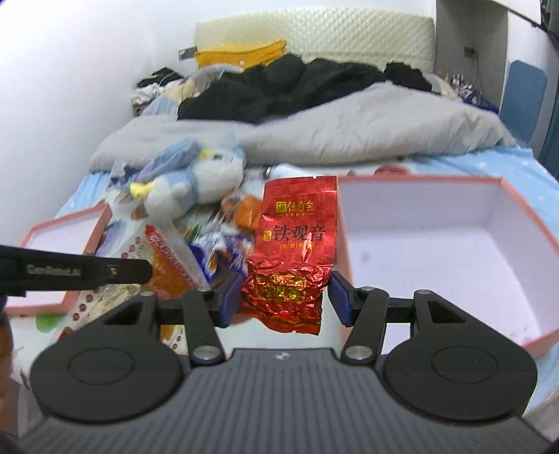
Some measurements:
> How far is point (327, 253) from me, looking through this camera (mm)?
Around 145 mm.
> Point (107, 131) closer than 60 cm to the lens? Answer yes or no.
No.
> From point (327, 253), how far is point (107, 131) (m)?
Around 1.761 m.
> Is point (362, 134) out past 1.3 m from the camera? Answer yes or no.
No.
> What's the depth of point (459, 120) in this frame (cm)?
Around 59.7 cm.
